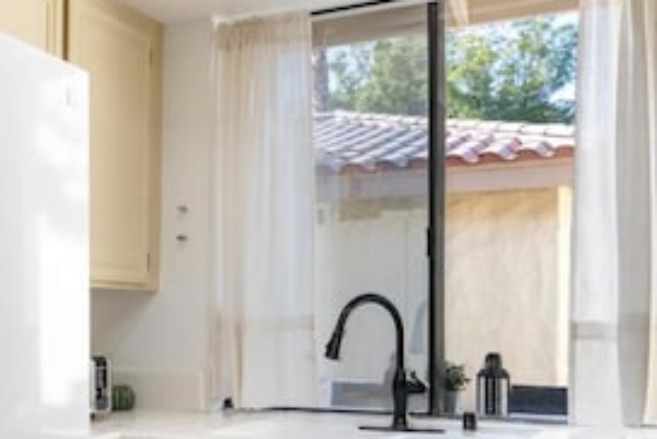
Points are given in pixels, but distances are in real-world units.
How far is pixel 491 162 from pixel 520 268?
0.33 m

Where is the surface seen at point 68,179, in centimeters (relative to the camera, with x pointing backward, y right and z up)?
(-166, -47, 7)

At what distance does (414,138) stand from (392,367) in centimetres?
72

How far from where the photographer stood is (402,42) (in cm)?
299

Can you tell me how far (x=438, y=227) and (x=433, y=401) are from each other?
1.76 ft

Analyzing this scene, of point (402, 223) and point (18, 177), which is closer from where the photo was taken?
point (18, 177)

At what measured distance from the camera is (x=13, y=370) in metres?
1.47

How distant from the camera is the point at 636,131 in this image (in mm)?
2535

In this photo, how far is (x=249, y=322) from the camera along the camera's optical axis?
2.94 m

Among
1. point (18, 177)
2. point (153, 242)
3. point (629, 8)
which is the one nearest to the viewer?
point (18, 177)

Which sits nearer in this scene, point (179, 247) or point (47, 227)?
point (47, 227)

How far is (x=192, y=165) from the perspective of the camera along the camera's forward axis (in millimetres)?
3099

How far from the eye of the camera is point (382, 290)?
290 cm

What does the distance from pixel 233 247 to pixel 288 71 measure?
0.59 m

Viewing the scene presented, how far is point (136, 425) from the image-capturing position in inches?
100

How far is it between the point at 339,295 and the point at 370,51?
2.59ft

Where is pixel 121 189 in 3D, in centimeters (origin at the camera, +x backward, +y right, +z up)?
(-285, -65, 9)

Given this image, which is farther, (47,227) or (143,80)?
(143,80)

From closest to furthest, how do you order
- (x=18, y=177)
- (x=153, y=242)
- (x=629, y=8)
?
1. (x=18, y=177)
2. (x=629, y=8)
3. (x=153, y=242)

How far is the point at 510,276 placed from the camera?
278 centimetres

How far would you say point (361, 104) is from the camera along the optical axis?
9.88 ft

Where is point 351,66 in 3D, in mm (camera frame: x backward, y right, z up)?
(-3040, 70, 489)

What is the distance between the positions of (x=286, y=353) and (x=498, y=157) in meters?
0.89
